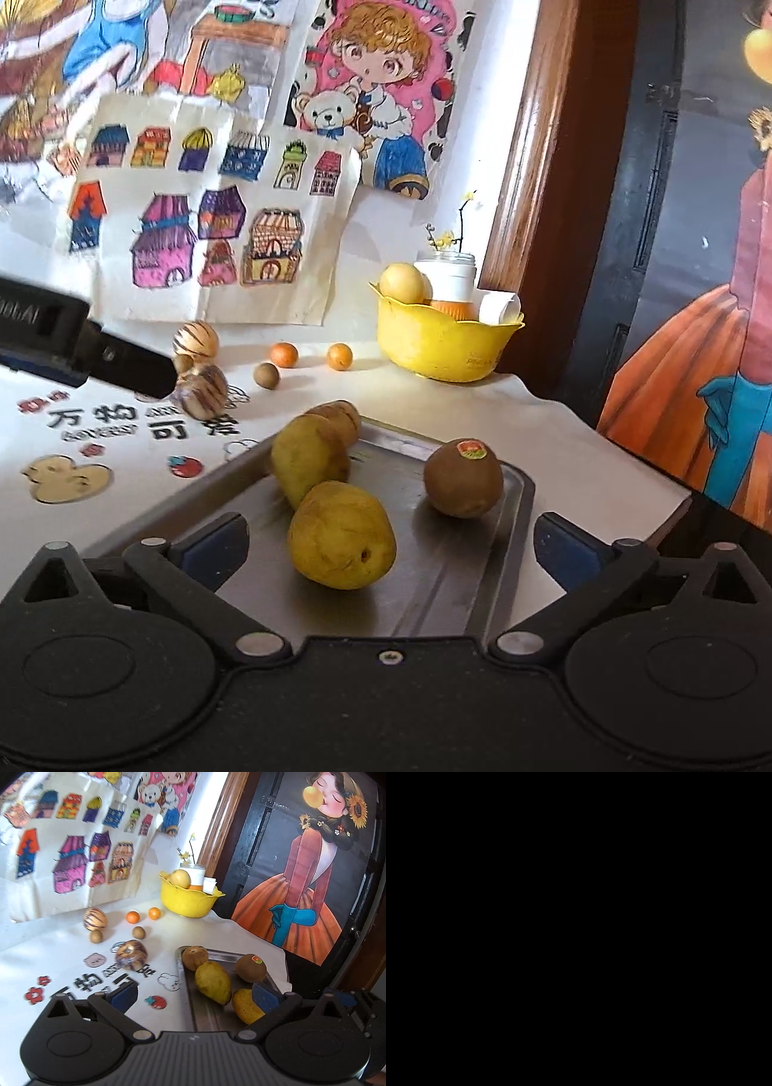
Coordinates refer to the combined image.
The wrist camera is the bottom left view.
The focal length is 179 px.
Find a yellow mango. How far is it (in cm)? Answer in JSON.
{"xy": [212, 981], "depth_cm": 26.2}
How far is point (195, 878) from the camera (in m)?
0.505
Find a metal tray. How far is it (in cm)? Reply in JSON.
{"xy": [187, 989], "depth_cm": 26.7}
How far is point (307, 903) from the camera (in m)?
0.744
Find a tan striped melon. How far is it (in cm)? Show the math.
Pixel: (132, 956)
Opposite edges: (125, 970), (137, 940)
Span in pixels = √((137 - 125)² + (970 - 940)²) = 32 px
Actual span ≈ 4.8 cm
Distance = focal length × actual span / span in pixels = 179 × 4.8 / 32 = 26.8 cm
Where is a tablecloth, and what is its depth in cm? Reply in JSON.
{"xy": [72, 951], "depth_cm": 26.0}
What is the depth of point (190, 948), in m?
0.336
